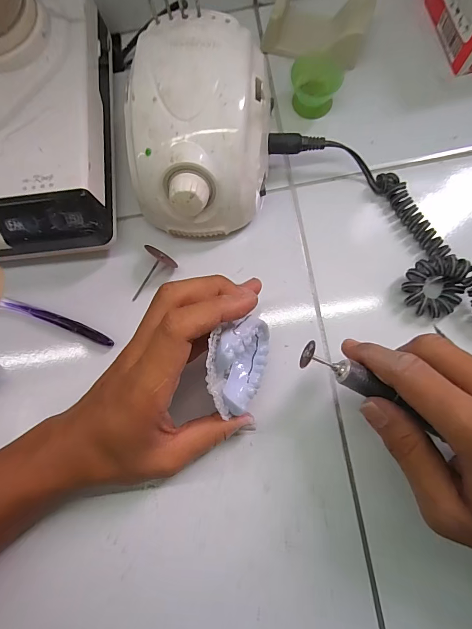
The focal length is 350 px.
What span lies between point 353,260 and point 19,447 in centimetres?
28.9

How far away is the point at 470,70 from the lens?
306 mm

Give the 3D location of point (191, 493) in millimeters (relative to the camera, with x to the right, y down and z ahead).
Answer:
(-35, 140, 272)

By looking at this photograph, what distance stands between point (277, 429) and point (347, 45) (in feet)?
1.07

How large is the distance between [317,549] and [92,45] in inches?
16.97

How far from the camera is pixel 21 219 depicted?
253 mm

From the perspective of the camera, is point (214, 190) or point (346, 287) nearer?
point (214, 190)

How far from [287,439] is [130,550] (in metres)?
0.15

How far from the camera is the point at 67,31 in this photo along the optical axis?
0.880 feet

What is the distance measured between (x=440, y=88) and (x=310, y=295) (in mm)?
222

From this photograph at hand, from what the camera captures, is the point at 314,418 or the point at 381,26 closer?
the point at 314,418

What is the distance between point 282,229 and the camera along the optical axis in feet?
0.98

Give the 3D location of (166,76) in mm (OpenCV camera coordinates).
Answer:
(-47, -162, 237)

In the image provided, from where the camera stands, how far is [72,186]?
24.5 centimetres

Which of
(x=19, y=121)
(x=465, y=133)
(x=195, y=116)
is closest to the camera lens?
(x=195, y=116)

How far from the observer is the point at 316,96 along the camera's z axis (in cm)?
31.0

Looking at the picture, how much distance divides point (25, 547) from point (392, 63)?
0.51 m

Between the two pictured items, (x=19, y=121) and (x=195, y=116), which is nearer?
(x=195, y=116)

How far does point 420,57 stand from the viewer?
314 mm

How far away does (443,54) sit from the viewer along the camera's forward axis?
31.4cm

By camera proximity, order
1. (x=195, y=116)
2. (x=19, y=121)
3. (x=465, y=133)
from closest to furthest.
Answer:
(x=195, y=116)
(x=19, y=121)
(x=465, y=133)

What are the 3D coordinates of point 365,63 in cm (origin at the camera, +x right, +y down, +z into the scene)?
(11.8, -22.9, 31.7)

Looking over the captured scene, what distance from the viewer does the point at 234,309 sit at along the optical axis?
199mm
